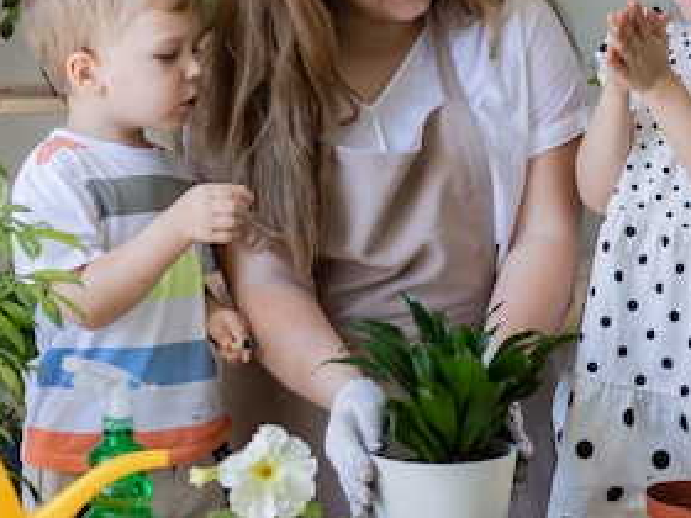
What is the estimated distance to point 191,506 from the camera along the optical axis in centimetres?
204

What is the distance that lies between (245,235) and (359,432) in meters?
0.51

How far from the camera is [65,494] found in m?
1.50

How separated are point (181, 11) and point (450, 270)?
0.43 meters

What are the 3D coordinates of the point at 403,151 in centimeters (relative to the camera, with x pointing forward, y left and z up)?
(209, -7, 12)

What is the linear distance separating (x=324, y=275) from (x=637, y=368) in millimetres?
374

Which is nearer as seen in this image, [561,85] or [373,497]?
[373,497]

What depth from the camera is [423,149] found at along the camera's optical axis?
6.96 feet

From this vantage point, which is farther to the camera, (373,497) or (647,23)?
(647,23)

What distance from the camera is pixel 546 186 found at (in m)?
2.12

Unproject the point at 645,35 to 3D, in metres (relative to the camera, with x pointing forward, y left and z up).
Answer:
(1.85, -0.30, 0.23)

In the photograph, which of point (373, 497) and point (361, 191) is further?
point (361, 191)

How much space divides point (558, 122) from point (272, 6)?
1.18ft

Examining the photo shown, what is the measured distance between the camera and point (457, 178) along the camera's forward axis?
213 cm

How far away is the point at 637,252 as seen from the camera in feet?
6.73

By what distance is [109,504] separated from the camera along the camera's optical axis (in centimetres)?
159

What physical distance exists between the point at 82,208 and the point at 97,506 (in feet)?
1.45

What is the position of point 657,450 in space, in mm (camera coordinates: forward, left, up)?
(1995, -338, -207)

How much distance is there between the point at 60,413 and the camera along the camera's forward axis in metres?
1.99

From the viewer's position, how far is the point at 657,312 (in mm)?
2013

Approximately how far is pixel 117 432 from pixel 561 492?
0.61 meters
